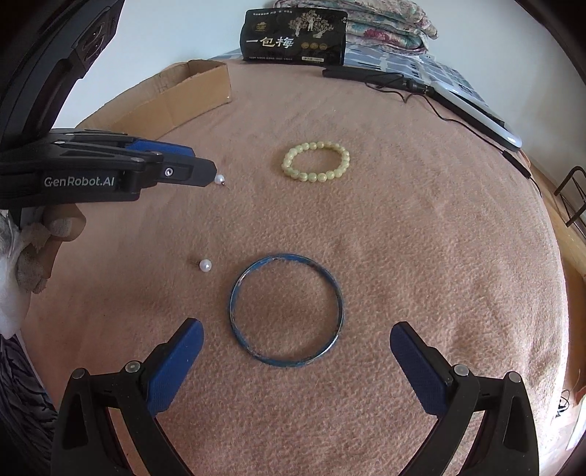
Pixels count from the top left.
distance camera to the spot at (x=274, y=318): 12.9 centimeters
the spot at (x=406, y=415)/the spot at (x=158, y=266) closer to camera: the spot at (x=406, y=415)
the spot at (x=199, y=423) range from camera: 9.7 centimeters
